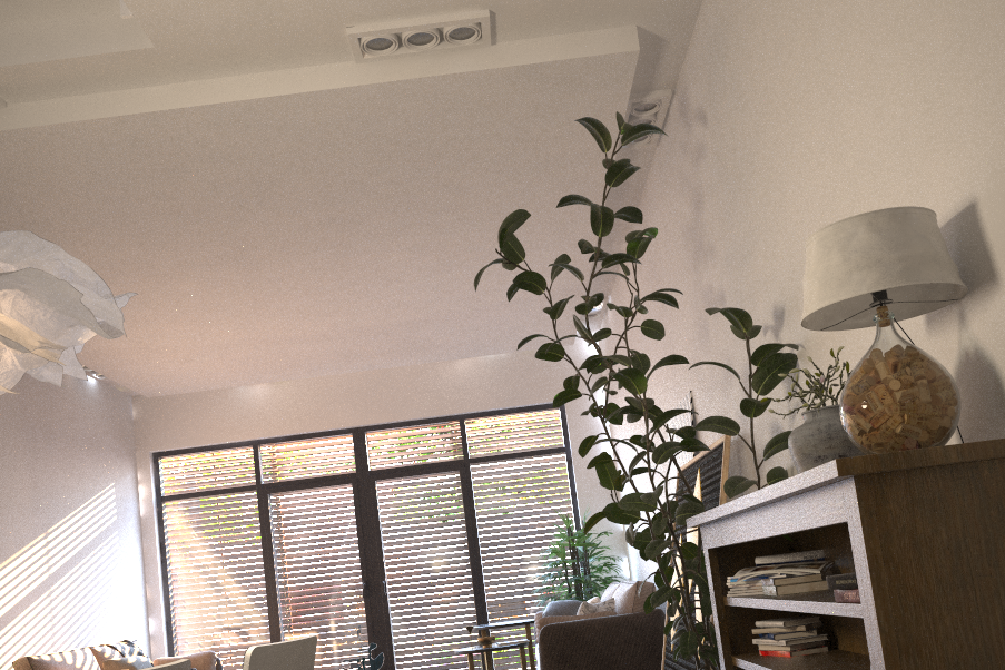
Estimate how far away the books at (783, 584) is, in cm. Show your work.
Endpoints: (728, 586), (825, 581)
Actual span: about 35.8 cm
Apparent span = sqrt((825 - 728)^2 + (586 - 581)^2) = 97 px
Focal length: about 990 px
Depth = focal length * actual span / apparent span = 990 * 35.8 / 97 = 365.4 cm
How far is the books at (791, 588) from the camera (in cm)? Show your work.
Endpoints: (763, 591), (827, 586)
Actual span: about 22.5 cm
Apparent span = sqrt((827 - 763)^2 + (591 - 586)^2) = 64 px
Depth = focal length * actual span / apparent span = 990 * 22.5 / 64 = 348.0 cm
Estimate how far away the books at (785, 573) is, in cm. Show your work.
Endpoints: (727, 577), (826, 571)
Actual span: about 37.1 cm
Apparent span = sqrt((826 - 727)^2 + (577 - 571)^2) = 99 px
Depth = focal length * actual span / apparent span = 990 * 37.1 / 99 = 371.0 cm
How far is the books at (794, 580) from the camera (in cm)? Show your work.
Endpoints: (763, 583), (821, 576)
Actual span: about 20.3 cm
Apparent span = sqrt((821 - 763)^2 + (583 - 576)^2) = 58 px
Depth = focal length * actual span / apparent span = 990 * 20.3 / 58 = 346.5 cm
